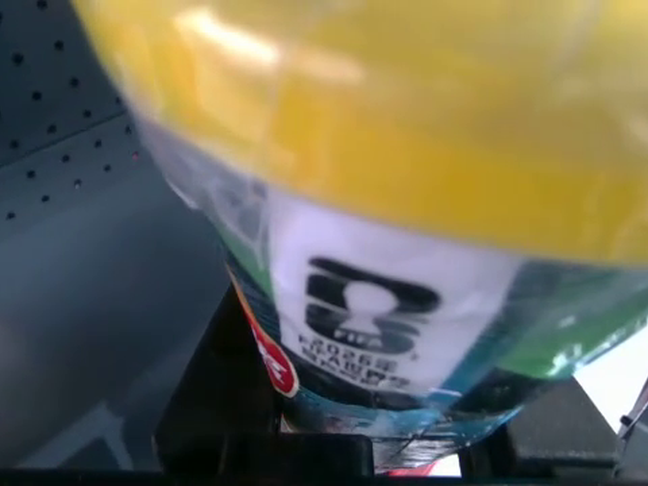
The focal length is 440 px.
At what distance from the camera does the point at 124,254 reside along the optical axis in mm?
313

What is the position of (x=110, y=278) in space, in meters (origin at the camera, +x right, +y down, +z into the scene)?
(-0.144, 0.024, 0.301)

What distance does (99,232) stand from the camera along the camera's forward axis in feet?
1.052

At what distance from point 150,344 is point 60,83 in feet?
0.578

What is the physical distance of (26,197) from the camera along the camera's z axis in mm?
307

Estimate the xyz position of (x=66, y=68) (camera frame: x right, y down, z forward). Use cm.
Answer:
(-16.2, -11.0, 28.1)

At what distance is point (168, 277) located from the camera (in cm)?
30.5

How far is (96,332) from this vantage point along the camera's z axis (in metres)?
0.277

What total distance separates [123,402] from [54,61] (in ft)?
0.691

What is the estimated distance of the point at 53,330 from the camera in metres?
0.274

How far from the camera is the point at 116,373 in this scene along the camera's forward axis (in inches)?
10.36

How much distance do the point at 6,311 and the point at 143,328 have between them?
3.36 inches

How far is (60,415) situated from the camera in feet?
0.800

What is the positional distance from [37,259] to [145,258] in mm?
70

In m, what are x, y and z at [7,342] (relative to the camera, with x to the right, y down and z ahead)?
(-0.189, 0.059, 0.264)

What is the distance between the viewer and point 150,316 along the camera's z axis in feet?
0.944

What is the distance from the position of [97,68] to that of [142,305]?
161 mm

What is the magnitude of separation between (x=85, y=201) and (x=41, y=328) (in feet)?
0.345
